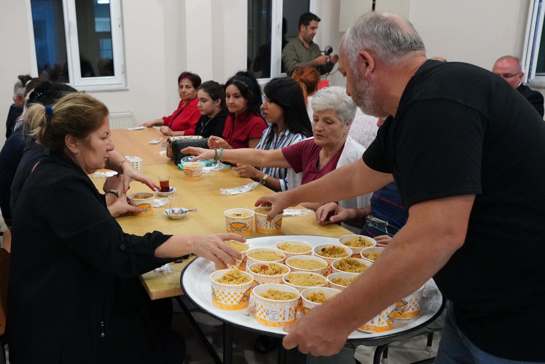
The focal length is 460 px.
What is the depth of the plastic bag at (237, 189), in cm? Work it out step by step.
Edges: (220, 192), (259, 183)
Physical size ≈ 23.3 cm
Size in pixels = √((259 − 220)² + (192 − 183)²) = 40 px
Distance = focal length × physical size ÷ size in pixels = 460 × 23.3 ÷ 40 = 267.9 cm
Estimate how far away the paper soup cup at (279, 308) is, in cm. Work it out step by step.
Edges: (253, 297), (300, 297)
Physical size ≈ 12.8 cm
Size in pixels = 300 − 253 = 47 px
Distance = focal length × physical size ÷ size in pixels = 460 × 12.8 ÷ 47 = 125.3 cm
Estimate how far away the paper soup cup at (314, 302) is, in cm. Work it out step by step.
Edges: (302, 312), (341, 290)
Physical size ≈ 12.6 cm
Size in pixels = √((341 − 302)² + (312 − 290)²) = 45 px
Distance = focal length × physical size ÷ size in pixels = 460 × 12.6 ÷ 45 = 128.8 cm
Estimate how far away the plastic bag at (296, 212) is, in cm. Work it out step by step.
Edges: (283, 212), (314, 212)
Physical size ≈ 15.6 cm
Size in pixels = 314 − 283 = 31 px
Distance = focal length × physical size ÷ size in pixels = 460 × 15.6 ÷ 31 = 231.5 cm
